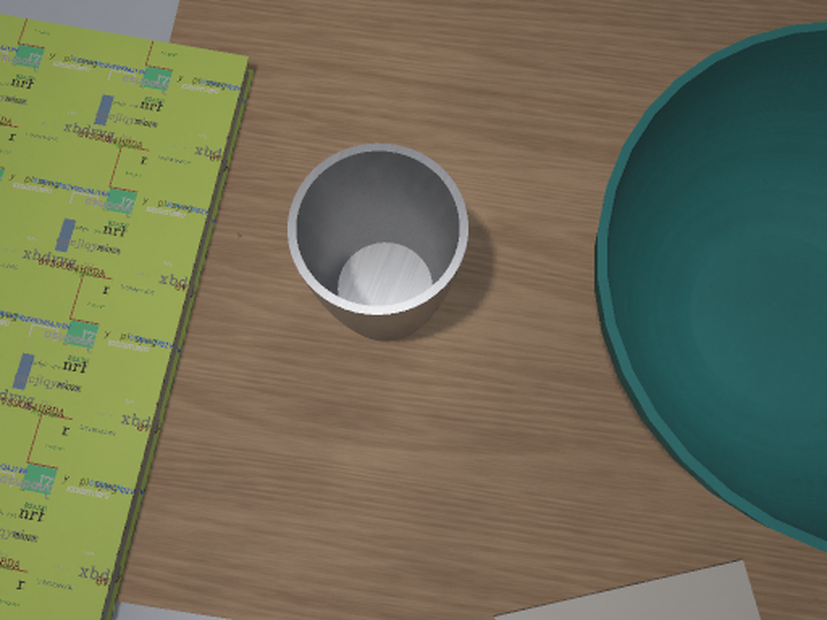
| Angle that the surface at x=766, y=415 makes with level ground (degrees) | 15 |
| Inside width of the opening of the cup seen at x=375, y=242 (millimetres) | 47 |
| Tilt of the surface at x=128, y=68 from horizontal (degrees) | 0 |
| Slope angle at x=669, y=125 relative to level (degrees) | 73 |
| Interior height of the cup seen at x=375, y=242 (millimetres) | 68 |
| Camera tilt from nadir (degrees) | 13 |
